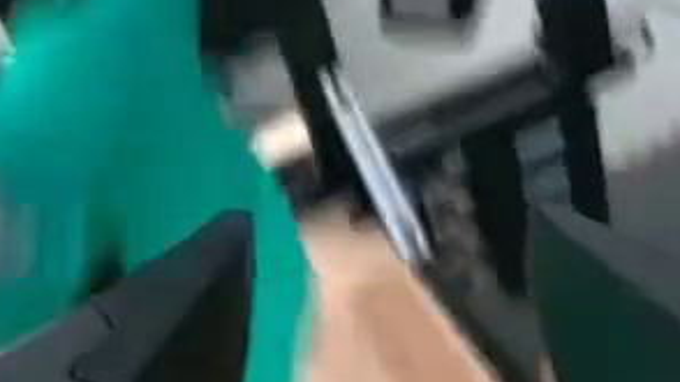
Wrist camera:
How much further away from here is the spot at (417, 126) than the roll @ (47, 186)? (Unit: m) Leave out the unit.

0.560

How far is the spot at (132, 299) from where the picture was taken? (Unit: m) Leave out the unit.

0.074

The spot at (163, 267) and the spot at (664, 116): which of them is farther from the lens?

spot at (664, 116)

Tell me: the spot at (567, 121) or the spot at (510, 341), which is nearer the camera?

spot at (510, 341)

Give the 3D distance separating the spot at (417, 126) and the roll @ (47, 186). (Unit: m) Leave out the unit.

0.574

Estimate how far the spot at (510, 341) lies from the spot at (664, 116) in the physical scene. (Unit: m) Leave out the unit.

1.600

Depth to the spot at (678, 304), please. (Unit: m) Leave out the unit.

0.075

